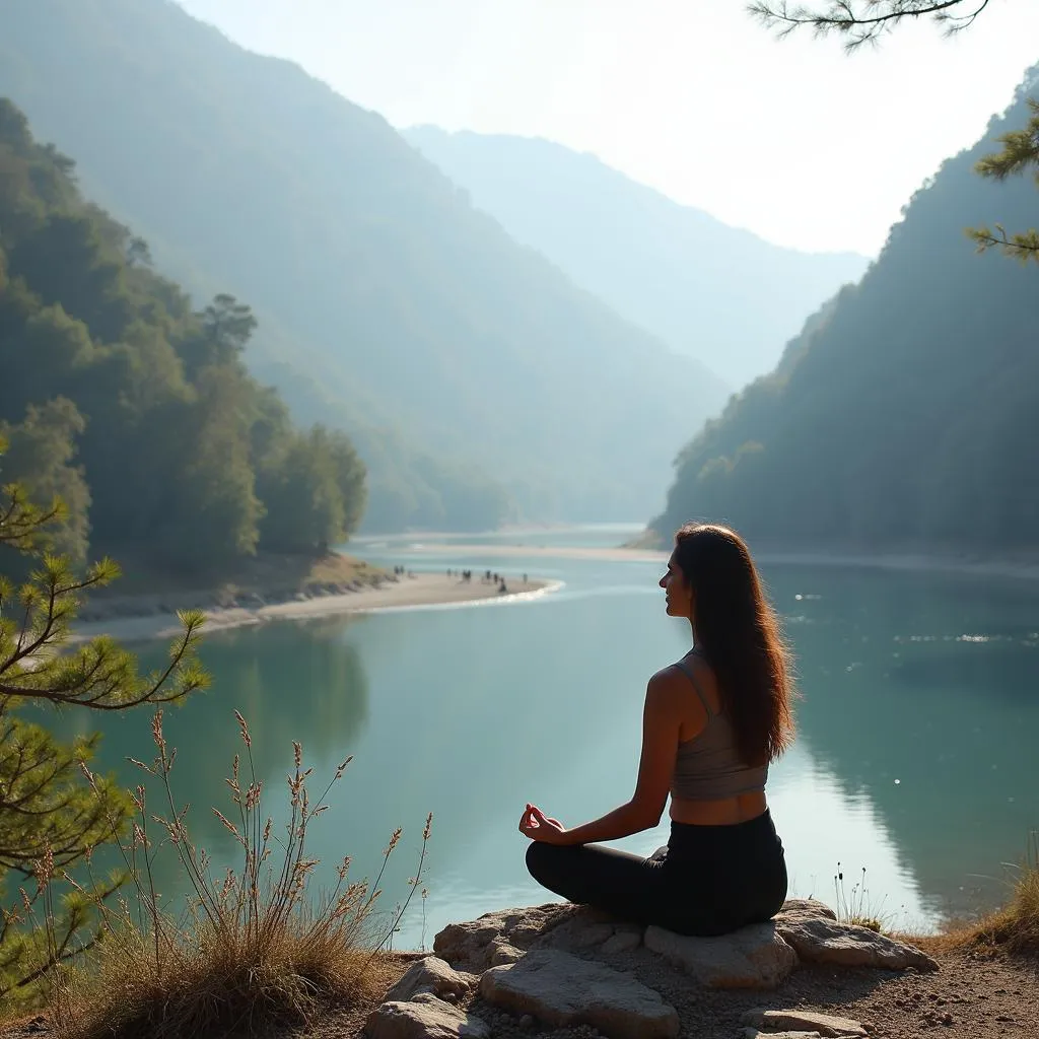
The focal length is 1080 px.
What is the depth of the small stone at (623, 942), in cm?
349.0
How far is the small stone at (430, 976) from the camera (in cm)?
335.9
